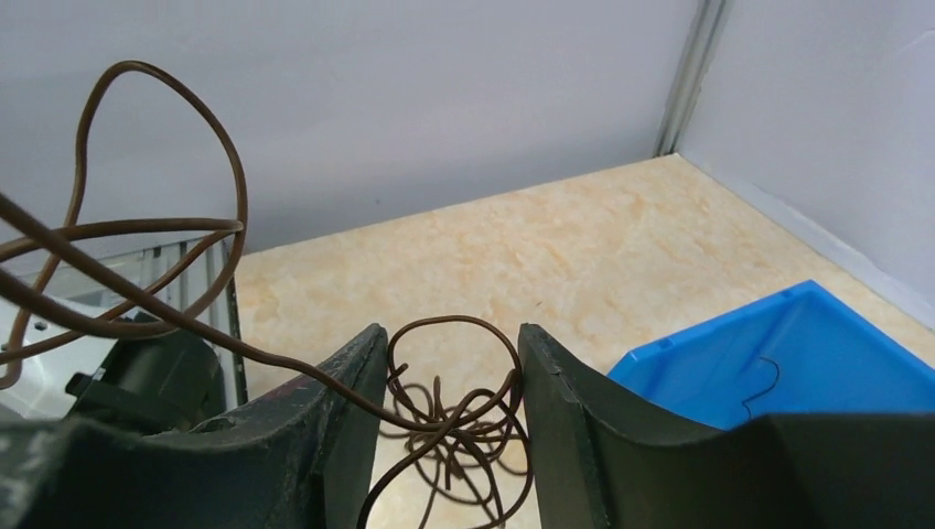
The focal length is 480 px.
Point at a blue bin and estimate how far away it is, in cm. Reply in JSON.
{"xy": [787, 355], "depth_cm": 44.7}
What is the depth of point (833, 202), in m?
0.623
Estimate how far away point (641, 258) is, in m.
0.604
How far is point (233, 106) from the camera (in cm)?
53.0
